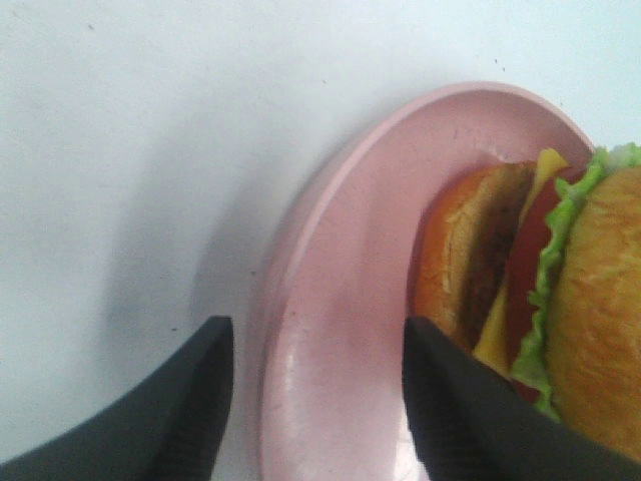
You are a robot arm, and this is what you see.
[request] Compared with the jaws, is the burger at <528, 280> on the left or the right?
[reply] right
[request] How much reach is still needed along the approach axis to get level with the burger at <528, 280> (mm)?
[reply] 35
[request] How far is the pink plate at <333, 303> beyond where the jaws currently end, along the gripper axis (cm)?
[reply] 5
